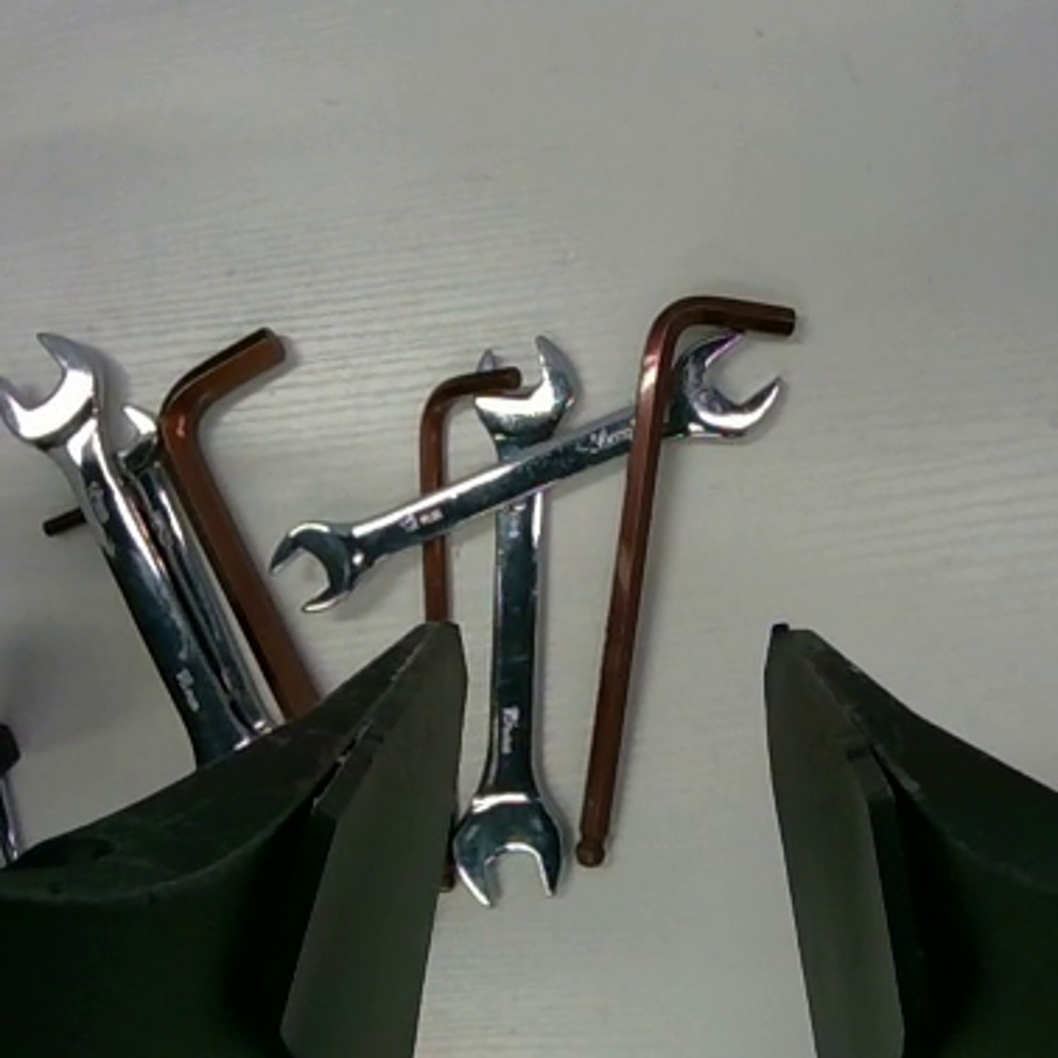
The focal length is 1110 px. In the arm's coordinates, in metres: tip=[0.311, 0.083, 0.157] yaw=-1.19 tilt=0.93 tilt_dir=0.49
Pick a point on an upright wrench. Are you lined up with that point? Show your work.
Upright wrench: at (513, 642)
Going straight down, the gripper lands at: (696, 612)
Error right in the image ≈ -0.051 m
Error up in the image ≈ -0.008 m
Image right, in the arm's axes = (cos(yaw), sin(yaw)) = (cos(-1.19), sin(-1.19)) = (0.372, -0.928)
Image up, in the arm's axes = (-sin(yaw), cos(yaw)) = (0.928, 0.372)
Move = error right × image right + error up × image up = -0.051 × (0.372, -0.928) + (-0.008) × (0.928, 0.372) = (-0.026, 0.044) m
Goal = tip + move = (0.311, 0.083) + (-0.026, 0.044) = (0.285, 0.127) m
Length of the move = √((-0.026)² + 0.044²) = 0.051 m
Lined up (within 0.02 m)? 0.051 ≥ 0.02, so no
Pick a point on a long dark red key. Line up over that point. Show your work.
Long dark red key: at (633, 586)
Going straight down, the gripper lands at: (696, 612)
Error right in the image ≈ -0.016 m
Error up in the image ≈ 0.008 m
Image right, in the arm's axes = (cos(yaw), sin(yaw)) = (cos(-1.19), sin(-1.19)) = (0.372, -0.928)
Image up, in the arm's axes = (-sin(yaw), cos(yaw)) = (0.928, 0.372)
Move = error right × image right + error up × image up = -0.016 × (0.372, -0.928) + 0.008 × (0.928, 0.372) = (0.001, 0.018) m
Goal = tip + move = (0.311, 0.083) + (0.001, 0.018) = (0.312, 0.101) m
Length of the move = √(0.001² + 0.018²) = 0.018 m
Lined up before moving (within 0.02 m)? 0.018 < 0.02, so yes
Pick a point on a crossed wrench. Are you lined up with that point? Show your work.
Crossed wrench: at (522, 480)
Going straight down, the gripper lands at: (696, 612)
Error right in the image ≈ -0.048 m
Error up in the image ≈ 0.037 m
Image right, in the arm's axes = (cos(yaw), sin(yaw)) = (cos(-1.19), sin(-1.19)) = (0.372, -0.928)
Image up, in the arm's axes = (-sin(yaw), cos(yaw)) = (0.928, 0.372)
Move = error right × image right + error up × image up = -0.048 × (0.372, -0.928) + 0.037 × (0.928, 0.372) = (0.016, 0.058) m
Goal = tip + move = (0.311, 0.083) + (0.016, 0.058) = (0.327, 0.141) m
Length of the move = √(0.016² + 0.058²) = 0.060 m
Lined up (within 0.02 m)? 0.060 ≥ 0.02, so no
